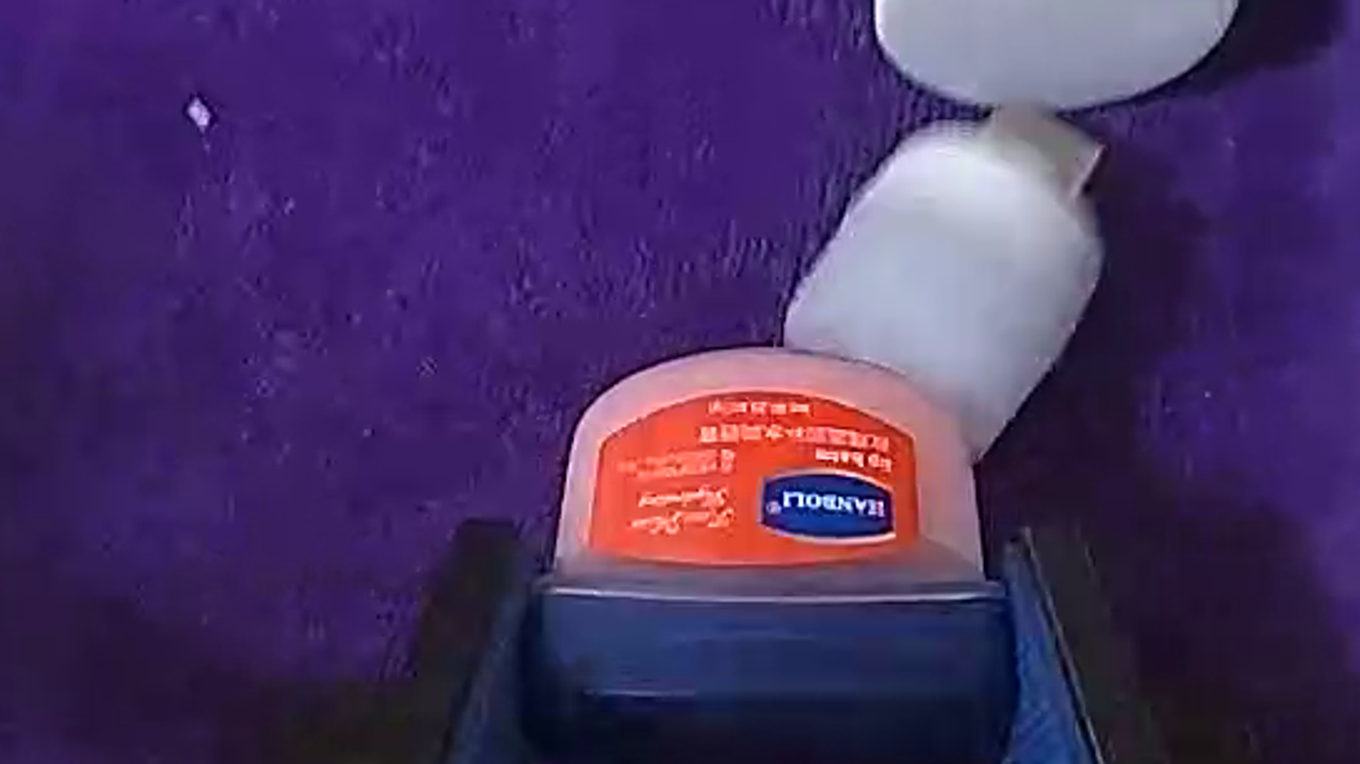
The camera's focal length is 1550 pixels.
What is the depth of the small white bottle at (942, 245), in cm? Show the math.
Physical size ≈ 2.2 cm
Endpoints: (858, 195), (1076, 326)
Size in pixels = sqrt((1076 - 858)^2 + (326 - 195)^2) = 254 px
Distance from the camera = focal length * physical size / size in pixels = 1550 * 2.2 / 254 = 13.4 cm
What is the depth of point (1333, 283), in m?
0.141
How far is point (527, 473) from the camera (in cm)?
14.9
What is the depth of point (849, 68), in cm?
16.7
